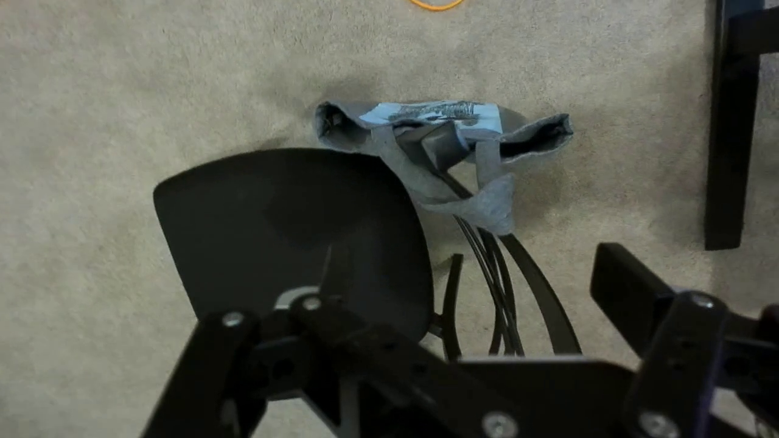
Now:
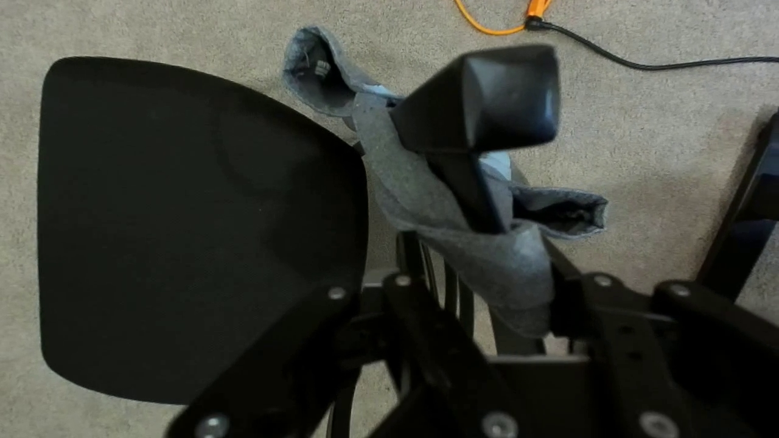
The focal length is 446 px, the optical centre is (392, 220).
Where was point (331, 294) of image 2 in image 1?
on the gripper
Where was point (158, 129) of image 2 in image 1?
[243, 205]
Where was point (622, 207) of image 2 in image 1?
[620, 99]
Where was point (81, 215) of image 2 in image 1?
[218, 285]
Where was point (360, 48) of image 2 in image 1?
[347, 70]
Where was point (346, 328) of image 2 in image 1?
on the gripper
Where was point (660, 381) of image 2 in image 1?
on the gripper
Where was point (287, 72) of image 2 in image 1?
[320, 136]
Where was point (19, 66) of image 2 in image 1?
[105, 200]
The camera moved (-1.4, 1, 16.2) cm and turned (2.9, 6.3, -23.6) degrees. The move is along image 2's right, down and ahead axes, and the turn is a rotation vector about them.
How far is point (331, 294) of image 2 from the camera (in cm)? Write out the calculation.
In image 1: it moves with the camera, so can't triangulate
Depth ≈ 11.8 cm
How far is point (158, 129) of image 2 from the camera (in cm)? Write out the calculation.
In image 1: (243, 205)
Lens distortion: small
Corrected for the turn = (243, 205) rotated by (-2.9, -6.3, 23.6) degrees = (203, 156)
Parallax in x = 203 − 158 = 45 px
Pixels from centre = 203 − 392 = -189 px
Depth = (focal length × move right − pixels from centre × move ahead) ÷ parallax = (446 × (-1.4) − (-189) × 16.2) ÷ 45 = (-624.4 − (-3061.8)) ÷ 45 = 2437.4 ÷ 45 = 54.2 cm
